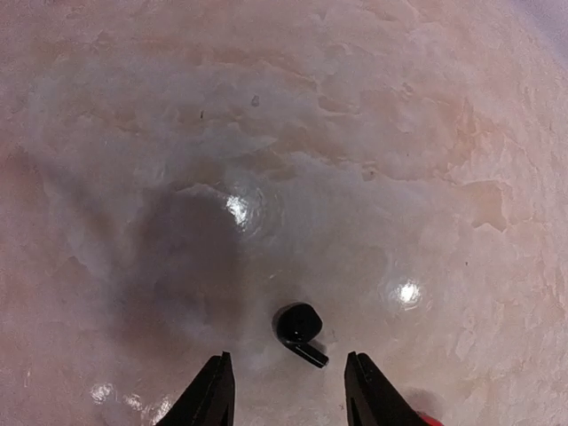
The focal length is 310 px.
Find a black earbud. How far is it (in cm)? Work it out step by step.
Location: (300, 331)
Edge pixels: (285, 346), (322, 327)
Size in pixels = sqrt((322 - 285)^2 + (346 - 327)^2) = 42 px
True size ≈ 1.6 cm
Depth = focal length * true size / size in pixels = 310 * 1.6 / 42 = 11.8 cm
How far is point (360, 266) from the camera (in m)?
0.13
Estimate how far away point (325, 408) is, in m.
0.12
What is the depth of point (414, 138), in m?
0.14
